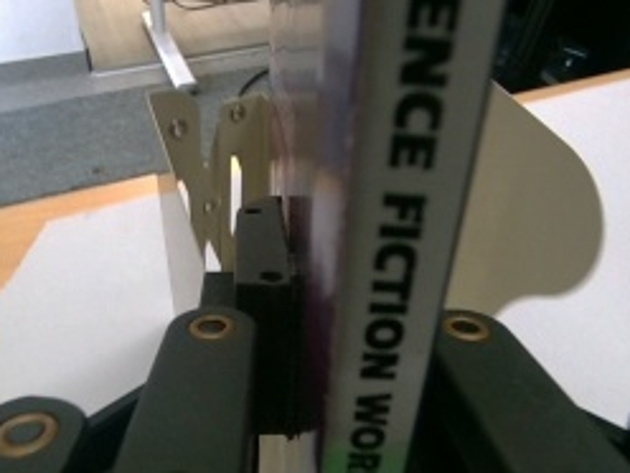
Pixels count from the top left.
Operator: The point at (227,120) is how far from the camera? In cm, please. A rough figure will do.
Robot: I'd say 28 cm.
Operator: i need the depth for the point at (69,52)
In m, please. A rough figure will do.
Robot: Estimated at 1.64 m.
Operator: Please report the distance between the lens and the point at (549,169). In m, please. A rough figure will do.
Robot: Roughly 0.25 m from the viewpoint.
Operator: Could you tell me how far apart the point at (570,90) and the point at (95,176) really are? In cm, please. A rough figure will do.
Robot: Just about 114 cm.
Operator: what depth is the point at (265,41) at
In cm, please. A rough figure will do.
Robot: I'd say 198 cm.
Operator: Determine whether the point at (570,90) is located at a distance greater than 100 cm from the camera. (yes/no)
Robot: No
